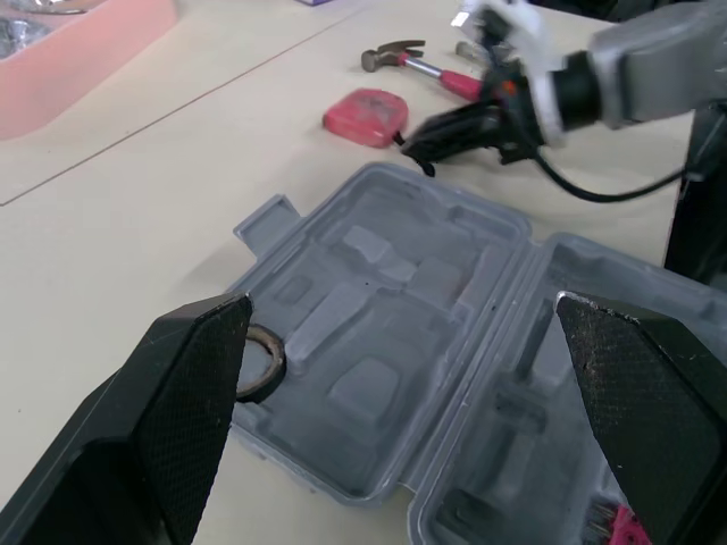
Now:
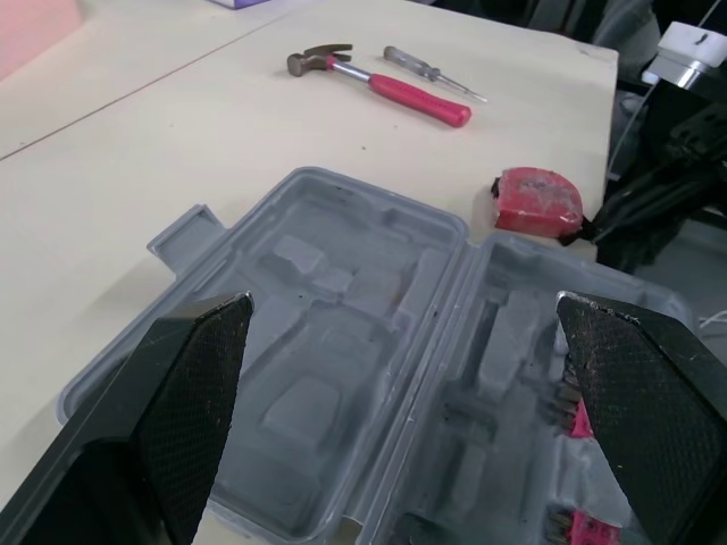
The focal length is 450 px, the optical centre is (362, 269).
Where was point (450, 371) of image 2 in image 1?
[504, 363]
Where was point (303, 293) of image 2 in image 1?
[370, 281]
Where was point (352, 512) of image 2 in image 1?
[406, 480]
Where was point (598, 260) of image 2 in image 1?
[665, 265]
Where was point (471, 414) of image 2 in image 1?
[523, 406]
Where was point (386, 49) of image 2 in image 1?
[458, 45]
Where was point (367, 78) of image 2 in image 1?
[438, 75]
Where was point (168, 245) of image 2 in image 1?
[251, 230]
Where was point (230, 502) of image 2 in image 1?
[298, 461]
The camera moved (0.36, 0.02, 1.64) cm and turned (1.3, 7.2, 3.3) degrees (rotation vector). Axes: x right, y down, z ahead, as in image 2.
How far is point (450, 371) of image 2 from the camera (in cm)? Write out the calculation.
Match in image 1: (504, 363)
Lens distortion: small
Corrected for the turn = (504, 363) rotated by (-1.3, -7.2, -3.3) degrees = (450, 364)
Disparity in y = 364 - 371 = -7 px, too small to triangulate
Estimated depth ≈ 20.7 cm
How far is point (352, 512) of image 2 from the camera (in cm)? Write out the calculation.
Match in image 1: (406, 480)
Lens distortion: small
Corrected for the turn = (406, 480) rotated by (-1.3, -7.2, -3.3) degrees = (362, 490)
Disparity in y = 490 - 512 = -22 px
Pixels from centre = 490 - 269 = 221 px
Depth = (focal length × move down - pixels from centre × move ahead) / disparity = (450 × 0.02 - 221 × 1.64) / (-22) = (9 - 362.44) / (-22) = -353.44 / (-22) = 16.1 cm
